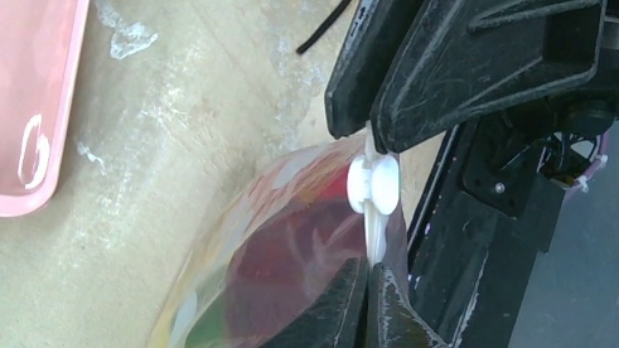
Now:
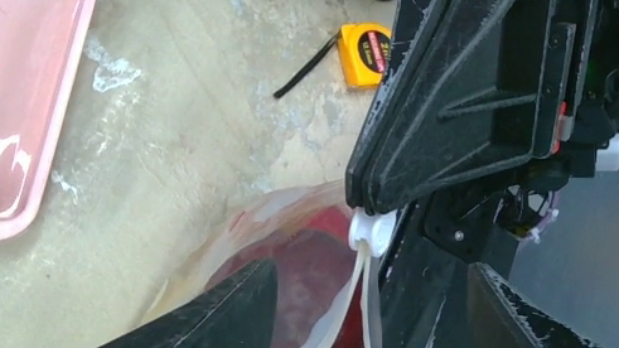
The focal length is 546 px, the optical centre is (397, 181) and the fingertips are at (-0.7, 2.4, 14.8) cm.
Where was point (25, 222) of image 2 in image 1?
[46, 196]
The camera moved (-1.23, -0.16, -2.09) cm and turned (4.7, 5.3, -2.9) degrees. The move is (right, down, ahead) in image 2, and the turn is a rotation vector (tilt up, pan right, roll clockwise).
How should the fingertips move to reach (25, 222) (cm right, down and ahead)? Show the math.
Match in image 1: (46, 196)
Lens distortion: small
Without the rotation = (46, 196) rotated by (-4.7, -5.3, 2.9) degrees = (-33, 223)
Parallax in x = -33 - 25 = -58 px
Pixels from centre = -33 - 397 = -430 px
Depth = (focal length * move right - pixels from centre * move ahead) / parallax = (546 * (-1.23) - (-430) * (-2.09)) / (-58) = (-671.58 - 898.7) / (-58) = -1570.28 / (-58) = 27.1 cm
Right of the camera ~ -18.7 cm
Down from the camera ~ 2.1 cm
Offset = (right, down, depth) - fingertips = (-18.7, 2.1, 27.1) - (-0.7, 2.4, 14.8) = (-18.0, -0.3, 12.3) cm
Between the fingers? no
